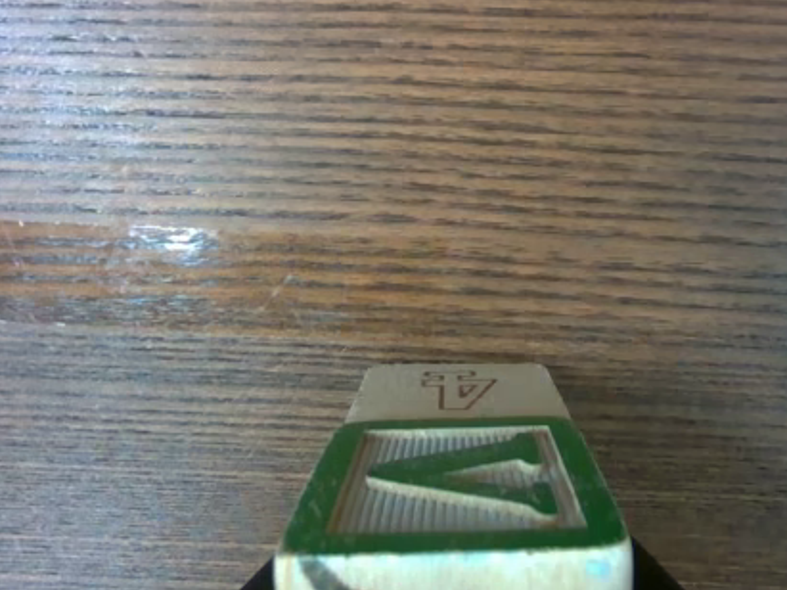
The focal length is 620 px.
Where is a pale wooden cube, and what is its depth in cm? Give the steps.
Position in the image: (456, 556)
Edge pixels: (297, 511), (617, 511)
Size in the image = 617 - 297 = 320 px
Real size ≈ 3.3 cm
Depth = focal length × real size / size in the image = 620 × 3.3 / 320 = 6.4 cm
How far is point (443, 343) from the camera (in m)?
0.11
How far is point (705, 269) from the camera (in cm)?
10.6
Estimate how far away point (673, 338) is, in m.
0.11
